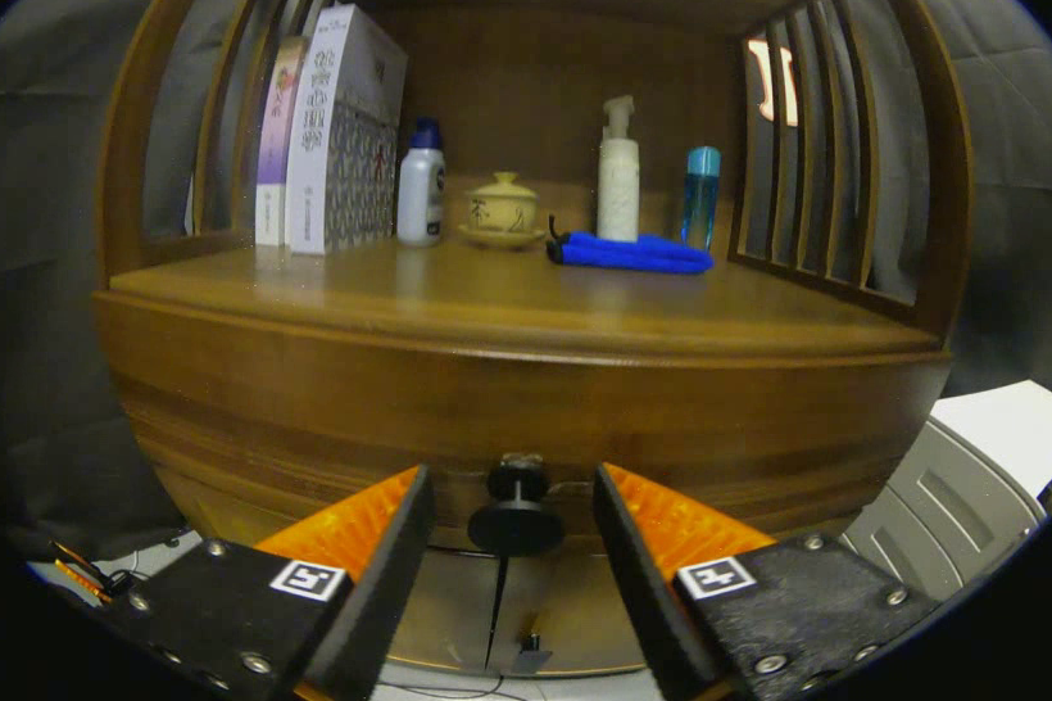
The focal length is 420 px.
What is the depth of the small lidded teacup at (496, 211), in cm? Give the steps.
Actual size ≈ 6.6 cm
Endpoints: (468, 211), (538, 211)
Size in the image = 538 − 468 = 70 px
Distance = focal length × actual size / size in the image = 420 × 6.6 / 70 = 39.6 cm
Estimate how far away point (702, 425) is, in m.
0.167
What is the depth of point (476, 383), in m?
0.165
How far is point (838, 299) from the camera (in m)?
0.278
